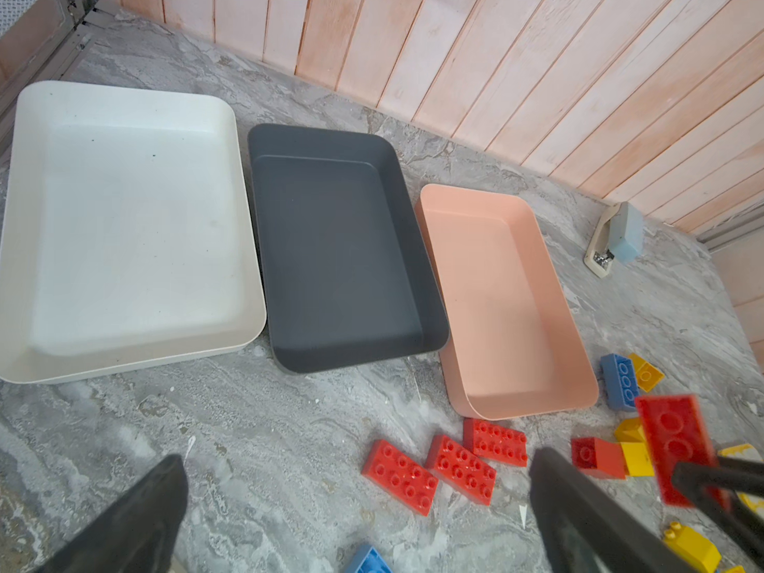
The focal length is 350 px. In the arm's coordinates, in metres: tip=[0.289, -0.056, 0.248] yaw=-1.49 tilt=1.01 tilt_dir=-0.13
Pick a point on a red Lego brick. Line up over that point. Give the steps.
Red Lego brick: at (391, 470)
Spot straight below the gripper: (263, 481)
Offset right in the image ~ 0.109 m
Offset up in the image ~ 0.006 m
Image right, in the arm's axes = (cos(yaw), sin(yaw)) = (cos(-1.49), sin(-1.49)) = (0.081, -0.997)
Image up, in the arm's axes = (-sin(yaw), cos(yaw)) = (0.997, 0.081)
Move = offset right * image right + offset up * image up = 0.109 * (0.081, -0.997) + 0.006 * (0.997, 0.081) = (0.015, -0.108) m
Goal = tip + move = (0.289, -0.056) + (0.015, -0.108) = (0.304, -0.164) m
Distance to move = sqrt(0.015**2 + (-0.108)**2) = 0.109 m
Already lined up (within 0.02 m)? 0.109 >= 0.02, so no
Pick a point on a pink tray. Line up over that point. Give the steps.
Pink tray: at (515, 364)
Spot straight below the gripper: (263, 481)
Offset right in the image ~ 0.284 m
Offset up in the image ~ 0.112 m
Image right, in the arm's axes = (cos(yaw), sin(yaw)) = (cos(-1.49), sin(-1.49)) = (0.081, -0.997)
Image up, in the arm's axes = (-sin(yaw), cos(yaw)) = (0.997, 0.081)
Move = offset right * image right + offset up * image up = 0.284 * (0.081, -0.997) + 0.112 * (0.997, 0.081) = (0.135, -0.274) m
Goal = tip + move = (0.289, -0.056) + (0.135, -0.274) = (0.424, -0.330) m
Distance to move = sqrt(0.135**2 + (-0.274)**2) = 0.305 m
Already lined up (within 0.02 m)? 0.305 >= 0.02, so no
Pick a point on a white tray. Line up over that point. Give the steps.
White tray: at (128, 282)
Spot straight below the gripper: (263, 481)
Offset right in the image ~ -0.139 m
Offset up in the image ~ 0.148 m
Image right, in the arm's axes = (cos(yaw), sin(yaw)) = (cos(-1.49), sin(-1.49)) = (0.081, -0.997)
Image up, in the arm's axes = (-sin(yaw), cos(yaw)) = (0.997, 0.081)
Move = offset right * image right + offset up * image up = -0.139 * (0.081, -0.997) + 0.148 * (0.997, 0.081) = (0.136, 0.151) m
Goal = tip + move = (0.289, -0.056) + (0.136, 0.151) = (0.425, 0.095) m
Distance to move = sqrt(0.136**2 + 0.151**2) = 0.203 m
Already lined up (within 0.02 m)? 0.203 >= 0.02, so no
